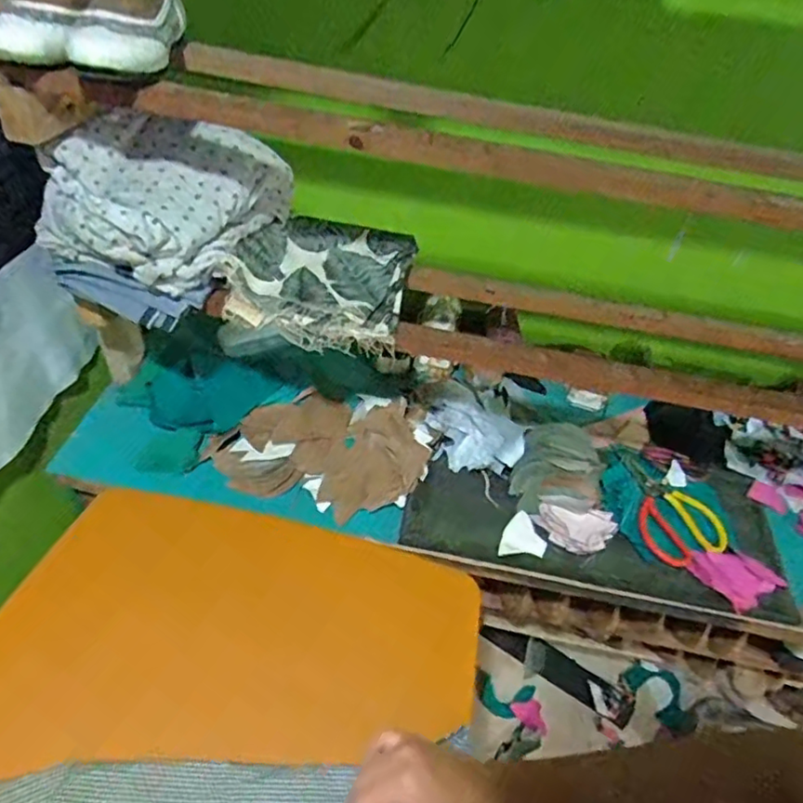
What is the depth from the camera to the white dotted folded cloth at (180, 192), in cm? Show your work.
Edges: (41, 207), (291, 205)
True size across the view ≈ 31.4 cm
Size in the image = √((291 − 41)² + (207 − 205)²) = 250 px
Focal length ≈ 610 px
Depth = focal length × true size ÷ size in the image = 610 × 31.4 ÷ 250 = 76.6 cm
